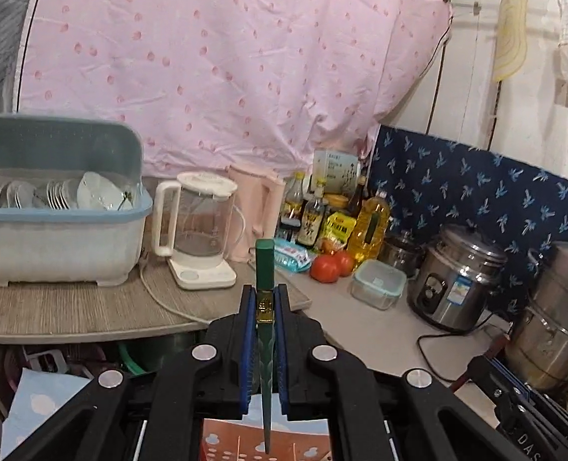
Measured from the camera, the farther of the point at column 332, row 120 and the point at column 2, row 234 is the point at column 332, row 120.
Of the point at column 316, row 60 and the point at column 375, row 173, the shallower in depth is the point at column 316, row 60.
Of the point at column 433, row 46 and the point at column 516, row 300, the one sitting further away is the point at column 433, row 46.
The straight-line distance between the point at column 132, row 200 and the point at column 433, row 46 is 127.2 cm.
As the crow flies, the point at column 332, row 120 to the point at column 2, row 234 is 107.1 cm.
The camera's distance to the point at column 132, row 200 comes out to 59.3 cm.
Straight-line distance, the point at column 516, row 300 to the point at column 375, row 173: 79.2 cm.
